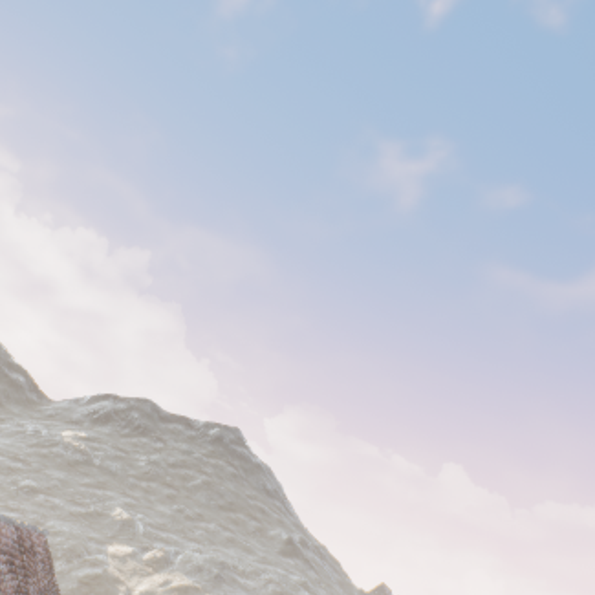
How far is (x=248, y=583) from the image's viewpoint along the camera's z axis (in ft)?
242

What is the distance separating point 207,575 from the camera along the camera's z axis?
67733mm

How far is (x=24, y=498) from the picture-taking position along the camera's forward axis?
221ft

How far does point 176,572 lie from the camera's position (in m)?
65.7
